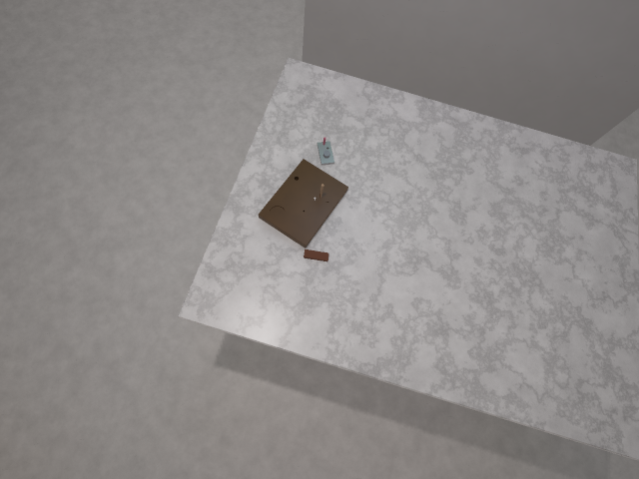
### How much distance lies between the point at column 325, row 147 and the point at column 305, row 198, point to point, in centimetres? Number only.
18.0

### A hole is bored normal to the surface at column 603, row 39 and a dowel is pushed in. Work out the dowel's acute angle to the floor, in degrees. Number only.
0

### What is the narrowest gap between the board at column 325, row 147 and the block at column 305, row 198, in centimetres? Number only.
2.4

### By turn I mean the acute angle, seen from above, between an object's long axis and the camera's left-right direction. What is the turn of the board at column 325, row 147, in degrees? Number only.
80

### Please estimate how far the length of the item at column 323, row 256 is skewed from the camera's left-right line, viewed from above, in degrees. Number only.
8

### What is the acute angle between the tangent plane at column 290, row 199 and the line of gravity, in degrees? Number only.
90

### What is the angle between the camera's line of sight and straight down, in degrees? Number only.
21

